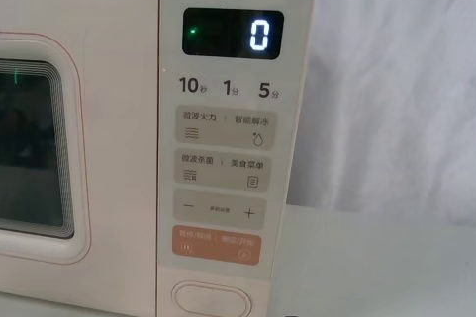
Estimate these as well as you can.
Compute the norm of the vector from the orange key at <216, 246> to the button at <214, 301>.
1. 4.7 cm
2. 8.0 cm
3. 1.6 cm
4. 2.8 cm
1
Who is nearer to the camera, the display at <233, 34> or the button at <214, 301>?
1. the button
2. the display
2
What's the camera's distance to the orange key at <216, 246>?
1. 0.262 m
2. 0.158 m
1
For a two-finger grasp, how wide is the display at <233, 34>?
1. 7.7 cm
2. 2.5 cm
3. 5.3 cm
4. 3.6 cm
2
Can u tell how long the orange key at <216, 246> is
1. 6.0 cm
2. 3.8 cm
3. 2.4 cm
1
